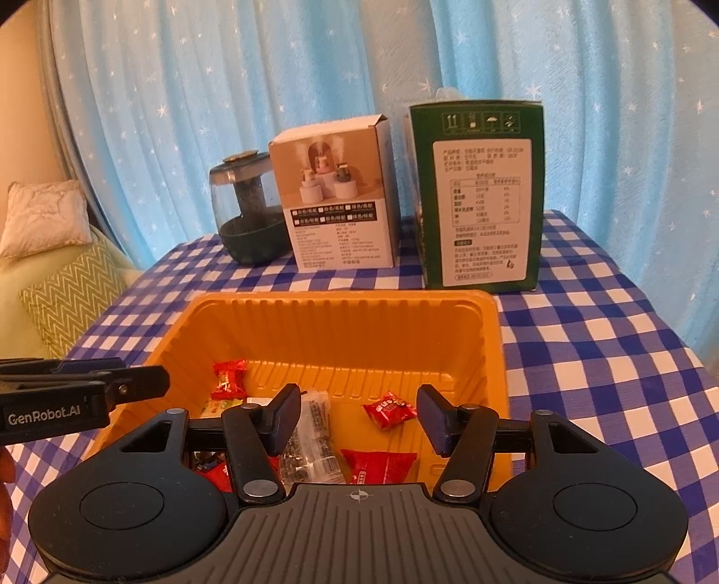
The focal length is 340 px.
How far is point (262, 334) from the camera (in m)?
0.298
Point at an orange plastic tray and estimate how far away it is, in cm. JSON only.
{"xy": [342, 310], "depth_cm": 26.5}
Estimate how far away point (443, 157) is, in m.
0.267
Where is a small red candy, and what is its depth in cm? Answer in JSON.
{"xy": [389, 410], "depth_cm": 23.0}
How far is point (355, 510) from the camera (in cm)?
5.2
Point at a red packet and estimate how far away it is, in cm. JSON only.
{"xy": [382, 465], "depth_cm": 19.1}
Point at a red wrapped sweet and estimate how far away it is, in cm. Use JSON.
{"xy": [228, 378], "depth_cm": 28.0}
